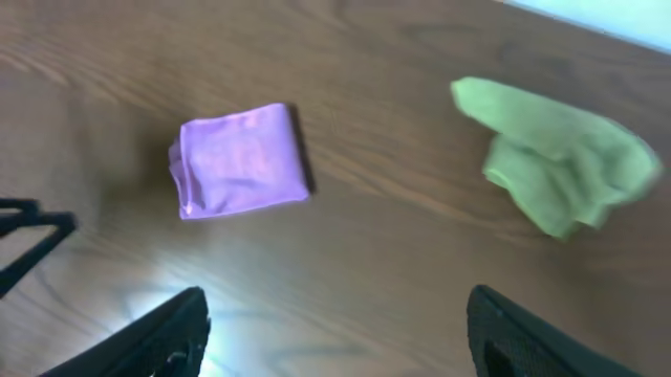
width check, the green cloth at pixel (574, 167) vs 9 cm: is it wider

Yes

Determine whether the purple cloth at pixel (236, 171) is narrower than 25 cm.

Yes

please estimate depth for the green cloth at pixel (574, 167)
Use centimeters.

About 41.8 cm.

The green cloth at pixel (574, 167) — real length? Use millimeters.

Best guess, 222 mm.

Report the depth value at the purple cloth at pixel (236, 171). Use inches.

16.9 in.

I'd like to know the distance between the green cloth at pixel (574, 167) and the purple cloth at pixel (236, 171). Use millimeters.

About 421 mm apart.

